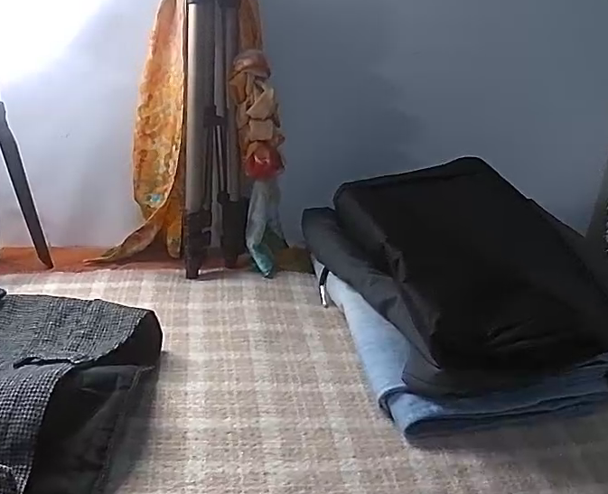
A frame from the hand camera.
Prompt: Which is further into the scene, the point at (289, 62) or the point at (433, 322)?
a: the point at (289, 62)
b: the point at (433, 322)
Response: a: the point at (289, 62)

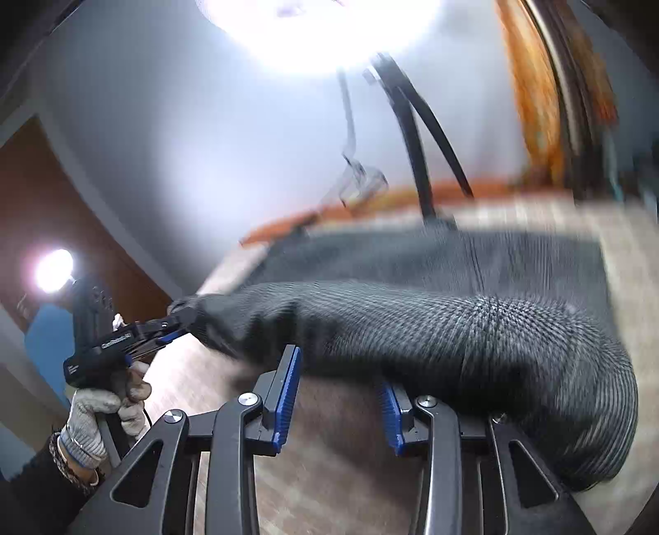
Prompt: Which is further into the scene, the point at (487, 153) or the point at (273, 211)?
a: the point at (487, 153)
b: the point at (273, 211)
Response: b: the point at (273, 211)

